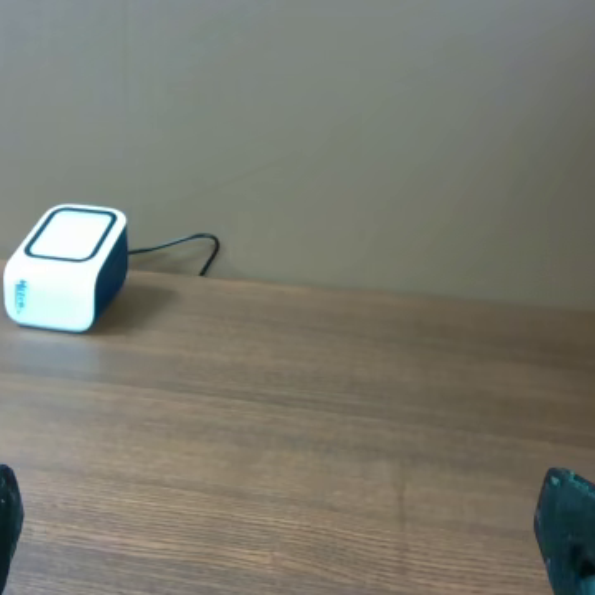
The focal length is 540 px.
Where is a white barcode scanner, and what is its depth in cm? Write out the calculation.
Location: (65, 266)
Edges: (5, 268), (126, 268)
Size in the image = 126 - 5 = 121 px
Real size ≈ 11.1 cm
Depth = focal length * real size / size in the image = 540 * 11.1 / 121 = 49.5 cm
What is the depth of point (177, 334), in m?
0.522
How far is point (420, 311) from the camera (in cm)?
60.7
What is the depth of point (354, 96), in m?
0.564
